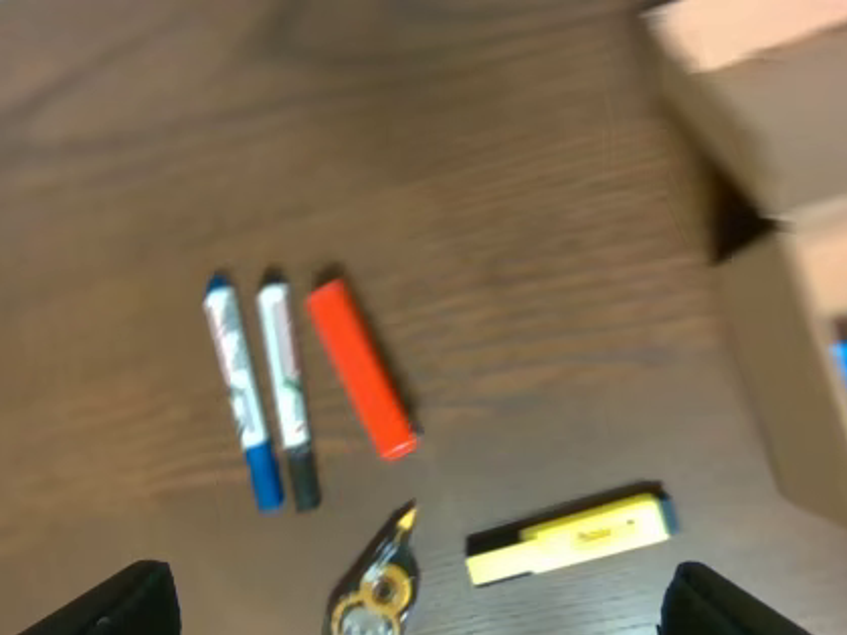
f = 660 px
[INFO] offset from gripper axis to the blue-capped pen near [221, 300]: 113mm left, then 64mm down
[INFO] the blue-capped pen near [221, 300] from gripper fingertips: 321mm
